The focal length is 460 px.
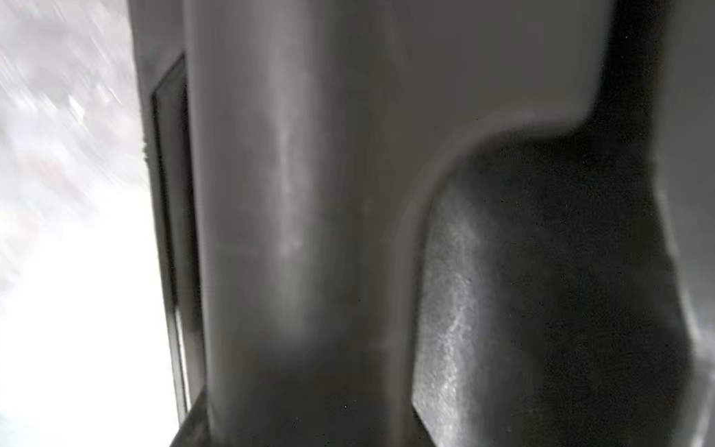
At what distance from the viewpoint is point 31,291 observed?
21.4 cm

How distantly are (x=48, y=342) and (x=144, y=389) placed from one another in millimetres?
54

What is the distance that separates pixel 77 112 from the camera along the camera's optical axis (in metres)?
0.196

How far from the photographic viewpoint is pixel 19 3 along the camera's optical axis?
0.175 metres

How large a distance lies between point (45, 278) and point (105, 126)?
0.077 meters

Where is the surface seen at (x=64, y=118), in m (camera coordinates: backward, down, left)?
(-0.196, -0.045, 0.137)

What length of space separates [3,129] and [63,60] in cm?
4.0

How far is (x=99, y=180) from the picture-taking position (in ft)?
0.686

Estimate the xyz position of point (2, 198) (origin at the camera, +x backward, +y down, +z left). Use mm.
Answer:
(-197, -10, 166)

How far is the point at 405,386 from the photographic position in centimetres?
7.2

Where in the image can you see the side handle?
(287, 114)

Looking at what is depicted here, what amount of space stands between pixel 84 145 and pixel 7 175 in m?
0.036

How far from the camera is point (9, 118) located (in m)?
0.188

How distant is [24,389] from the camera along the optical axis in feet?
0.747

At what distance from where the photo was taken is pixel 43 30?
0.182 meters
